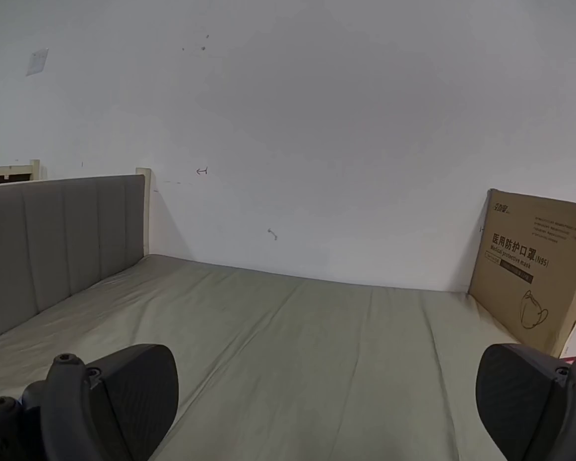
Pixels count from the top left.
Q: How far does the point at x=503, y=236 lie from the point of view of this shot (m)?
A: ~0.905 m
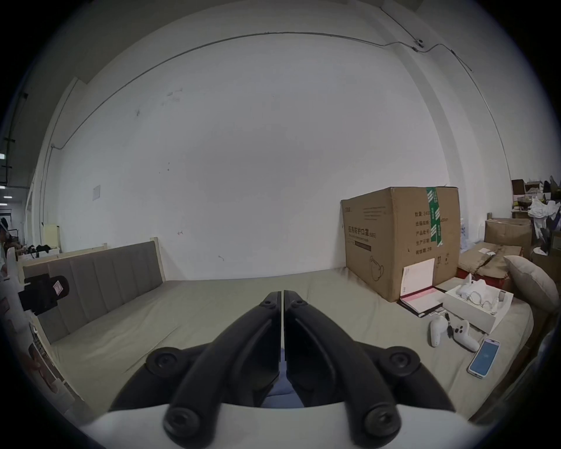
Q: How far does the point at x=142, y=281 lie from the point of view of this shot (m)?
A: ~0.881 m
